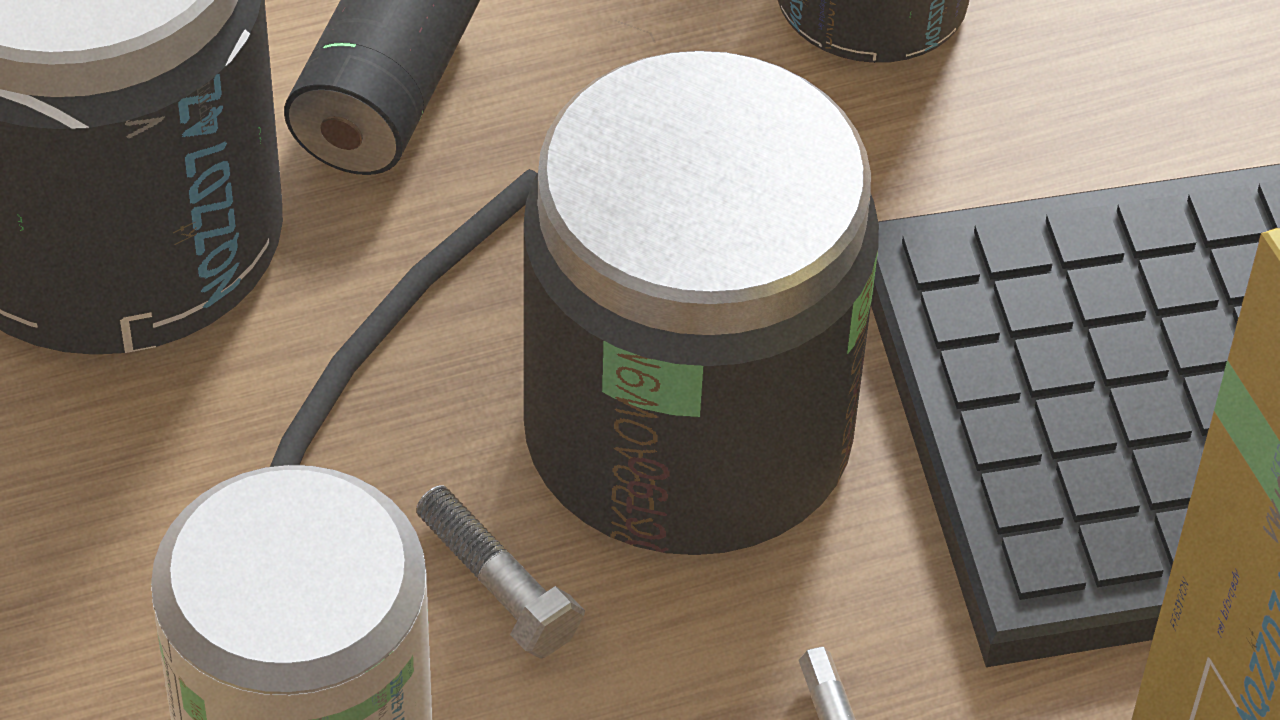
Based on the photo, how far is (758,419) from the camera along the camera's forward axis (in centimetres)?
77.8

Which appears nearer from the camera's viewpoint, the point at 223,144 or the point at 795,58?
the point at 223,144

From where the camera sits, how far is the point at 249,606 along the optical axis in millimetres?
652

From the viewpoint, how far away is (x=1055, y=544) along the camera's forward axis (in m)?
0.808

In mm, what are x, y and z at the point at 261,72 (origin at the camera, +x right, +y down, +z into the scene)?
(-91, -69, 820)

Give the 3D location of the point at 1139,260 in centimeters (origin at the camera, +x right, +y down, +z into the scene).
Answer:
(12.7, -2.5, 86.6)

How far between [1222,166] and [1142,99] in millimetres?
30

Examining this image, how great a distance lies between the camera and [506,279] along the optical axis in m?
0.875

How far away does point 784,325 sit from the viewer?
76.1 centimetres

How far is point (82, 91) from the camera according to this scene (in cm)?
77.8

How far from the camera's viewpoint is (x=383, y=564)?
65.9 centimetres

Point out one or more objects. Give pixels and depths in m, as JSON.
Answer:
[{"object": "bolt", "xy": [503, 575], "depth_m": 0.804}, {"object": "jar", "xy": [696, 301], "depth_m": 0.746}]

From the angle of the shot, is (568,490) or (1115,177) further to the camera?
(1115,177)

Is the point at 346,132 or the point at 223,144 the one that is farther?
the point at 346,132

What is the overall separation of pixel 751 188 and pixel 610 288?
41mm

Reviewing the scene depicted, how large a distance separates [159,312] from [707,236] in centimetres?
16.0

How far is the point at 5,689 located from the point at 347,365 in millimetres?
119

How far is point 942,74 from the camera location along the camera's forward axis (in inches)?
36.32
